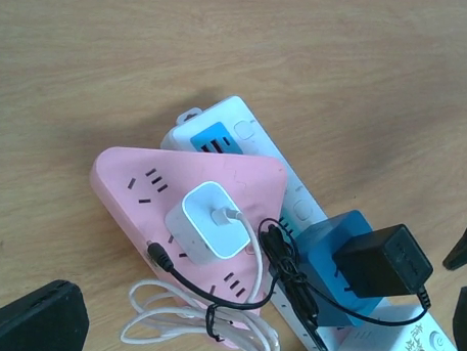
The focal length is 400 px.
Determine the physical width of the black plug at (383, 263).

53 millimetres

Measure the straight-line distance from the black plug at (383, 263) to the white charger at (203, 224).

105 millimetres

